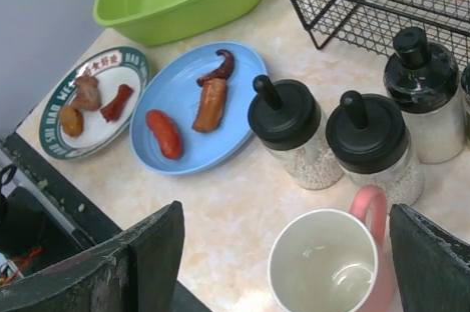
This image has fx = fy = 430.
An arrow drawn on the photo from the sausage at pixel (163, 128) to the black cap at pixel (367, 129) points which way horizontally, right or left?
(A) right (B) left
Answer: (A) right
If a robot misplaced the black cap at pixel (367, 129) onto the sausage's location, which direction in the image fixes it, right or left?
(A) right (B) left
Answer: (A) right
